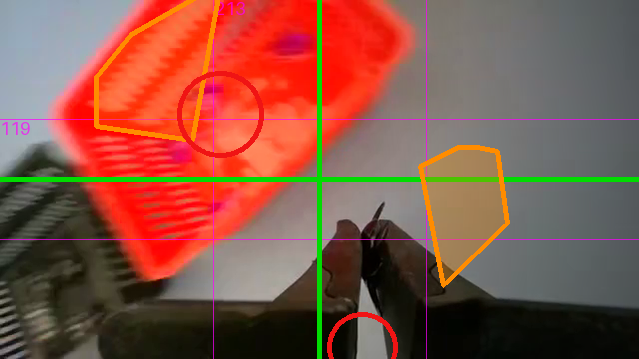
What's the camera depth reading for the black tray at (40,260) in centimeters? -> Roughly 23.5 centimetres
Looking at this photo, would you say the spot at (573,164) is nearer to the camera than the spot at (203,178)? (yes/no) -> Yes
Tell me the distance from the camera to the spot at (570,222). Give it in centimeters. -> Roughly 15.2 centimetres
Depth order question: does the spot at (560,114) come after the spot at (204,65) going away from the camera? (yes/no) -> No
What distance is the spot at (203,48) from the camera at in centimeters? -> Roughly 19.2 centimetres
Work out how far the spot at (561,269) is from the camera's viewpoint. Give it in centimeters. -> Roughly 15.1 centimetres
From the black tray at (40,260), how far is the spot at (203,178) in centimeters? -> Roughly 14.8 centimetres
